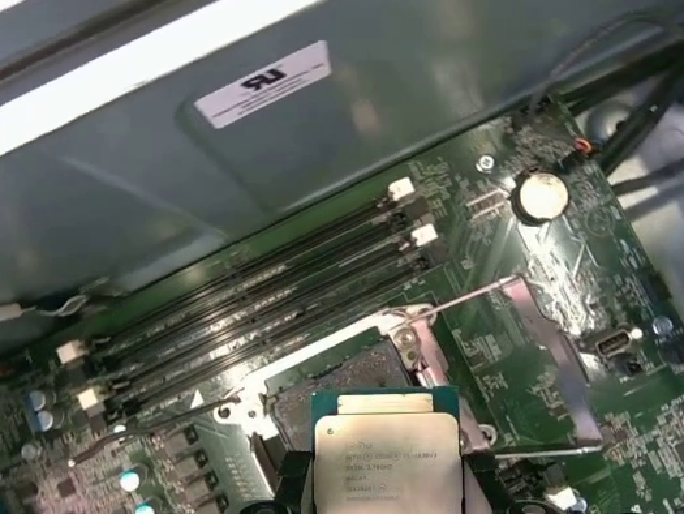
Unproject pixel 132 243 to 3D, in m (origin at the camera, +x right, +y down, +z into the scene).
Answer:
(-0.071, -0.005, 0.178)

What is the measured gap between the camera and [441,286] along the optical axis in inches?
8.57

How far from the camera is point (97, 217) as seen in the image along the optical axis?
0.142 metres

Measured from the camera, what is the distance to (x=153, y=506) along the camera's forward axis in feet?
0.688

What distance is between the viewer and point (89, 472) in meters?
0.217

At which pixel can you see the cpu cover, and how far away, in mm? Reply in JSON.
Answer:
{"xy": [563, 363], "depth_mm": 211}

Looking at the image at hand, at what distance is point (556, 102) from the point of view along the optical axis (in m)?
0.223

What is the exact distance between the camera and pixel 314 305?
0.219 meters

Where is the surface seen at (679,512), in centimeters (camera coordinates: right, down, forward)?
(13.9, 10.5, 20.3)

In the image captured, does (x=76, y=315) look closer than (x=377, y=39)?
No

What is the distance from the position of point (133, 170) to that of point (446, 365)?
139mm

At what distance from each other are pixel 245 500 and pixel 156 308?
88 millimetres

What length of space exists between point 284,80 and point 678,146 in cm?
20.8

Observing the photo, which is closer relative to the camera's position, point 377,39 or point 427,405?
point 377,39

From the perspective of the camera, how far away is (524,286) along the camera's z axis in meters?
0.215

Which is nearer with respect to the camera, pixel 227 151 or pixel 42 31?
pixel 42 31

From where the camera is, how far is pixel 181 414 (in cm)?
20.2
